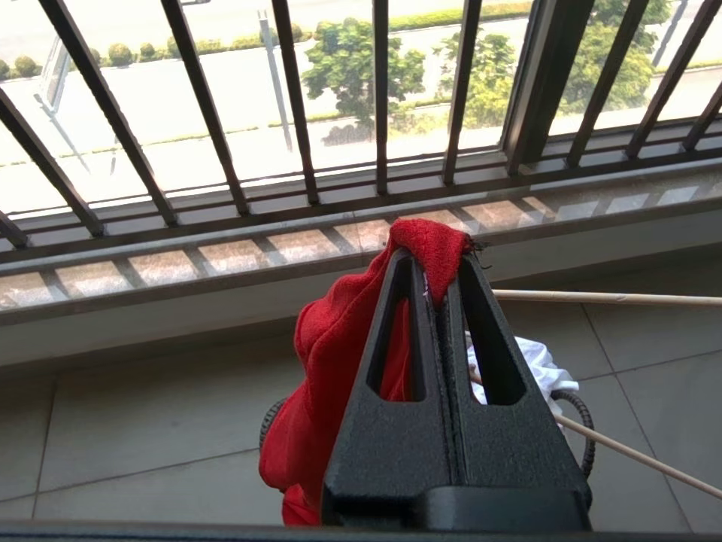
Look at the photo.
Operator: In this picture, how far from the camera is the surface at x=145, y=208 in inches?
Robot: 36.8 in.
Operator: I want to know how far the surface at x=266, y=224 is from the surface at x=714, y=95. Answer in inches.
Robot: 36.5 in.
Operator: Depth of the surface at x=269, y=393 from the viewer in inches?
Robot: 42.5 in.
Operator: Taking depth into account, what's the distance between the surface at x=145, y=208 and the surface at x=269, y=393 in inches?
Robot: 18.0 in.
